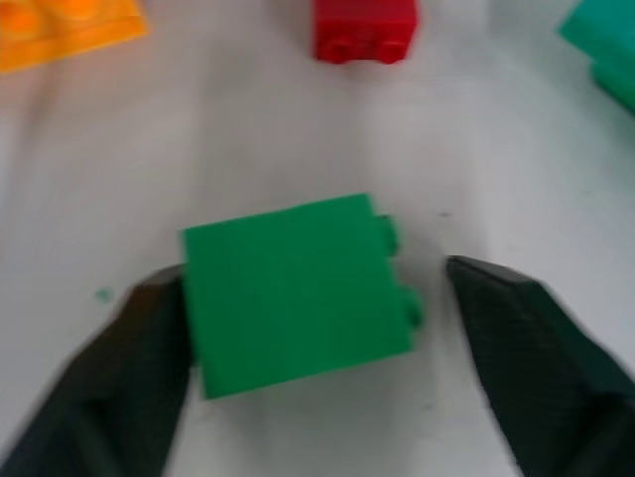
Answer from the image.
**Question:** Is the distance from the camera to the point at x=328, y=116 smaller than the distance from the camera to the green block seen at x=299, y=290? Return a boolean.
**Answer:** false

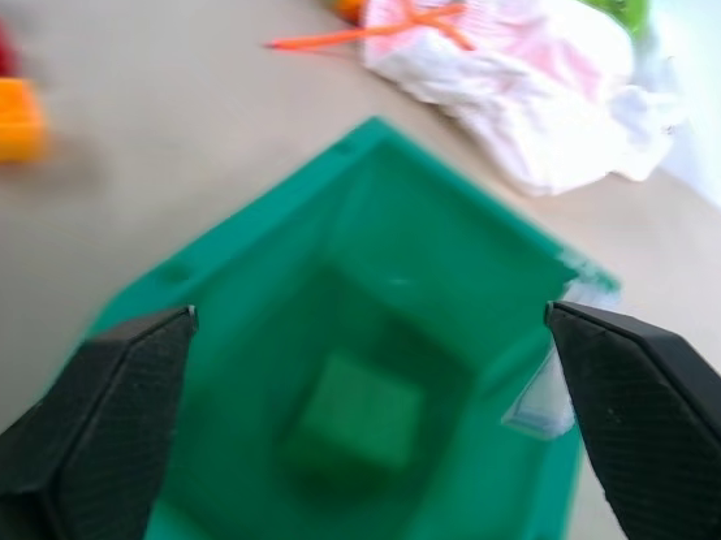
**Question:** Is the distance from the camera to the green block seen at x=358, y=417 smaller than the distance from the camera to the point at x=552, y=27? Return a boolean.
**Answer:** true

